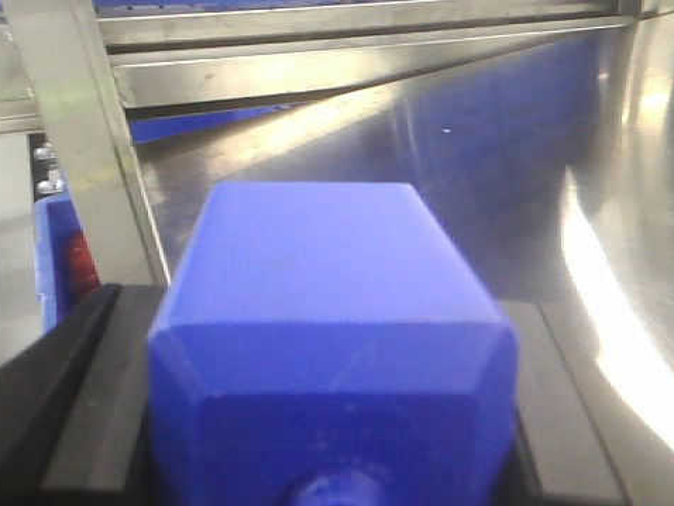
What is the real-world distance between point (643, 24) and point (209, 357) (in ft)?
2.583

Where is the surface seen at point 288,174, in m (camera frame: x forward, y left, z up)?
(0.547, 0.039, 0.062)

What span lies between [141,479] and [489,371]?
4.1 centimetres

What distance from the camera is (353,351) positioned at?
0.076 m

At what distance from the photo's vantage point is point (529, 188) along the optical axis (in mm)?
516

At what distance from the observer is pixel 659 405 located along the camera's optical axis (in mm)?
362

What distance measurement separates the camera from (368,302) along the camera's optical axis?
0.273 feet

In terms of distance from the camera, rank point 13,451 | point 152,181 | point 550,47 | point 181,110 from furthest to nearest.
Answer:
1. point 550,47
2. point 181,110
3. point 152,181
4. point 13,451

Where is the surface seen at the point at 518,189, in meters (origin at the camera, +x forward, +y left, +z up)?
(0.516, -0.131, 0.046)

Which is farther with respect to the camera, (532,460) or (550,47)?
(550,47)

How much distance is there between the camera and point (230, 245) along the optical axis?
10.3cm

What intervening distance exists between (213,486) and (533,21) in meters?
0.754

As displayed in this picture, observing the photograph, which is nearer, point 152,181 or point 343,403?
point 343,403

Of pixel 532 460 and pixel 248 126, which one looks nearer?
pixel 532 460

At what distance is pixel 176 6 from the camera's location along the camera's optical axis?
614 millimetres

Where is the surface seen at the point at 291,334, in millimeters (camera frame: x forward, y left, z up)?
(77, 5, -9)

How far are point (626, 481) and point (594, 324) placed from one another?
34.7cm

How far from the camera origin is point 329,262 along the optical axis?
0.097m

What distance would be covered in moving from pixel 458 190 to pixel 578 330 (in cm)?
16.0

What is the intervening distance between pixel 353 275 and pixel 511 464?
1.14 inches

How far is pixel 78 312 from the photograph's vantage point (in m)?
0.103

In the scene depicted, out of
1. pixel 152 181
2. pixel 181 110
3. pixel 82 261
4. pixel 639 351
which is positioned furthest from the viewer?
pixel 82 261

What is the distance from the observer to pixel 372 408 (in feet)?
0.248
